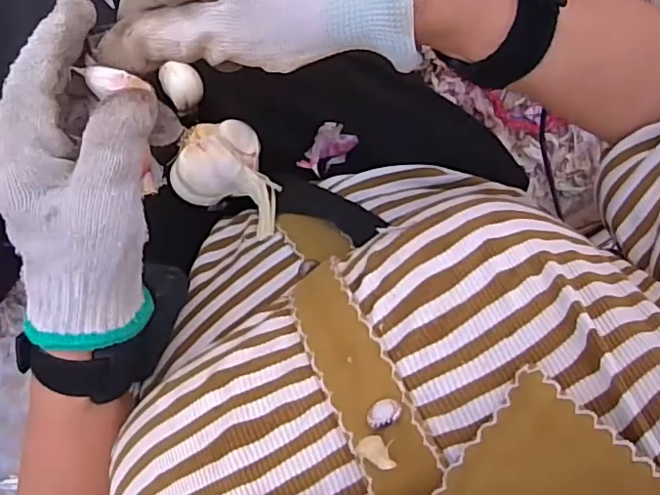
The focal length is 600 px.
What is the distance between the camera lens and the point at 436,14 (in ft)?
0.707

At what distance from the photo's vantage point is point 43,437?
0.275m

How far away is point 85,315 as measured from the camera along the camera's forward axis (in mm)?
254

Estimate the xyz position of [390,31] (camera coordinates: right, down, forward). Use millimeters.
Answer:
(25, -76, 210)

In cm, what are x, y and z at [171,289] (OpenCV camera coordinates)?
(-8.9, 2.5, 33.4)

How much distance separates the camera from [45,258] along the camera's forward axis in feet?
0.775

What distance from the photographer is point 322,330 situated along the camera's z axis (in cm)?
24.2

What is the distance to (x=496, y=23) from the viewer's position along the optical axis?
0.220m

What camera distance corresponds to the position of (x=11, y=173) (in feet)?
0.699

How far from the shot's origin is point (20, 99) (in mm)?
207

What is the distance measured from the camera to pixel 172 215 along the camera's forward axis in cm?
37.5
